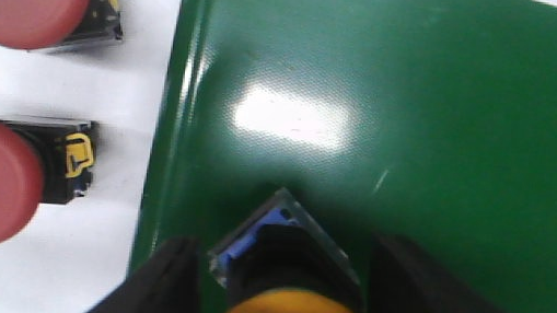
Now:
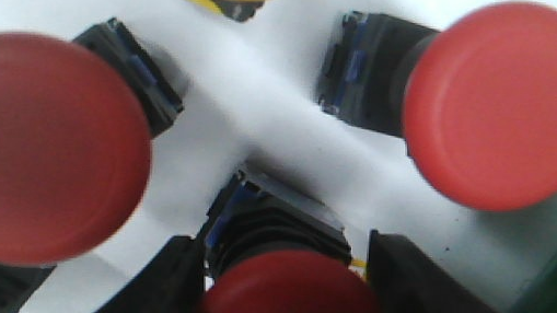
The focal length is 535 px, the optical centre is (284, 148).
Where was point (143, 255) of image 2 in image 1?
out of view
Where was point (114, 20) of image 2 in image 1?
out of view
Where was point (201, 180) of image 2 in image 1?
out of view
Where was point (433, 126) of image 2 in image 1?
out of view
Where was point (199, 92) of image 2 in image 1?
out of view
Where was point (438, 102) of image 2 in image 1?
out of view
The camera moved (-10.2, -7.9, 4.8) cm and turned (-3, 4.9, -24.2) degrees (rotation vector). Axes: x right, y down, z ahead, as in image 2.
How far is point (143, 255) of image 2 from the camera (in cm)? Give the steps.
Same point in image 1: out of view, so can't triangulate
Estimated depth ≈ 17.1 cm
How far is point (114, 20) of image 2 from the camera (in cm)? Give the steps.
Same point in image 1: out of view, so can't triangulate
Estimated depth ≈ 13.8 cm
